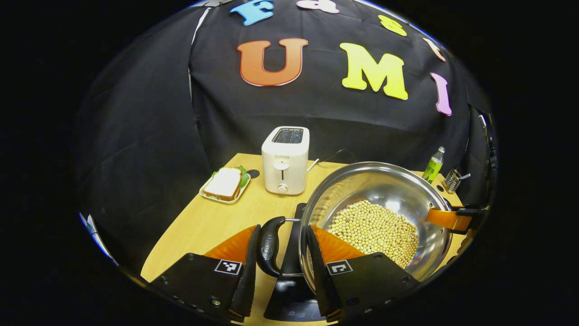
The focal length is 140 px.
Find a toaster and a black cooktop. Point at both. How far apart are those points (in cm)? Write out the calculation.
Toaster: pixel (286, 159), depth ≈ 34.2 cm
Black cooktop: pixel (291, 244), depth ≈ 23.1 cm
Difference in the image plane ≈ 18.3 cm
Depth difference = 34.2 - 23.1 = 11.1 cm
Total distance = sqrt(difference in the image plane^2 + depth difference^2) = sqrt(18.3^2 + 11.1^2) = 21.4 cm
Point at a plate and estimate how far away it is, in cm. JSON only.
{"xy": [227, 200], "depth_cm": 36.7}
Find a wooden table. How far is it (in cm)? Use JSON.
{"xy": [203, 222], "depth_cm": 30.1}
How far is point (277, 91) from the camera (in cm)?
52.8
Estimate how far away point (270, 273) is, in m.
0.086
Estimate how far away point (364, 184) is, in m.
0.209
